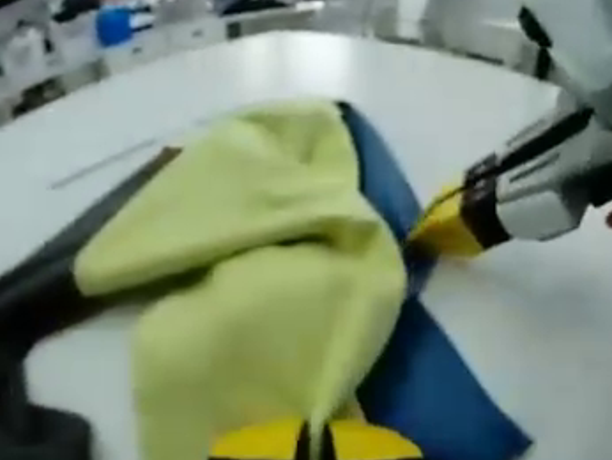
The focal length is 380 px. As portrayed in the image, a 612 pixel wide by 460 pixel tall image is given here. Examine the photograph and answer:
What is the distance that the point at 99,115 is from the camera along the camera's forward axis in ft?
1.687

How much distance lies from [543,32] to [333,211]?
12.0cm

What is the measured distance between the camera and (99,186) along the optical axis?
308 mm

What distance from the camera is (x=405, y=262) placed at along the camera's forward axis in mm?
192

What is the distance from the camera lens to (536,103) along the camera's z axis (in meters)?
0.436

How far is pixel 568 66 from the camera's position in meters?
0.104

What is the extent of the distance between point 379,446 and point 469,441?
0.051m

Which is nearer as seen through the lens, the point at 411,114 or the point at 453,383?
the point at 453,383

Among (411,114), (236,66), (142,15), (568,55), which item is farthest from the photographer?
(142,15)

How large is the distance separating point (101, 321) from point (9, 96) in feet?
7.146

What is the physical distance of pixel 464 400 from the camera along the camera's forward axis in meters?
0.126

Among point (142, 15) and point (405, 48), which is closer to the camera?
point (405, 48)

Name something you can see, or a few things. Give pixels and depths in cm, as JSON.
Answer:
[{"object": "yellow-green garment", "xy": [246, 271], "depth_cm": 14.5}, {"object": "white table", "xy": [582, 360], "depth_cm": 13.2}]

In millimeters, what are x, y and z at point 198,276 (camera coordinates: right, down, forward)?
(-51, 22, 173)

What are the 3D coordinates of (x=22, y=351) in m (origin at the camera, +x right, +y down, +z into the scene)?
(-0.159, 0.063, 0.157)

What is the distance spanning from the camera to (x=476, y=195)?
165 mm

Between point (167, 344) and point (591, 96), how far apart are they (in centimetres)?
17.6

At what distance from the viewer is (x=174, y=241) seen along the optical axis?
17.3cm
